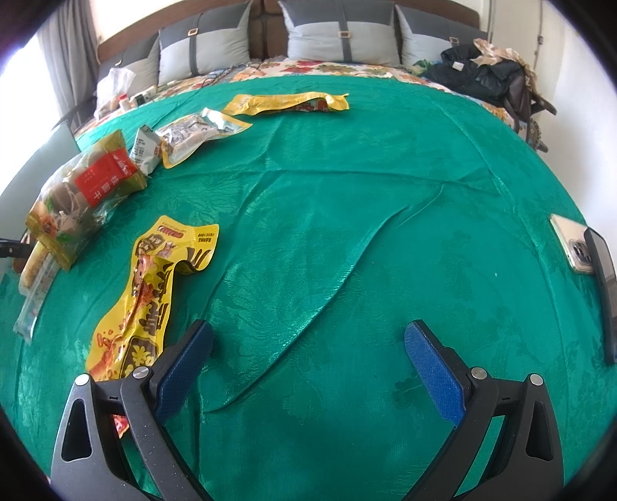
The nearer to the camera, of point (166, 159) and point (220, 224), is point (220, 224).
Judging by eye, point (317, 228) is 151 mm from the camera.
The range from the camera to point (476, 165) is 199 mm.
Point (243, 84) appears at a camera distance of 382 mm.
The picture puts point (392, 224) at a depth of 151 mm.
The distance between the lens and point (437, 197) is 166 mm.
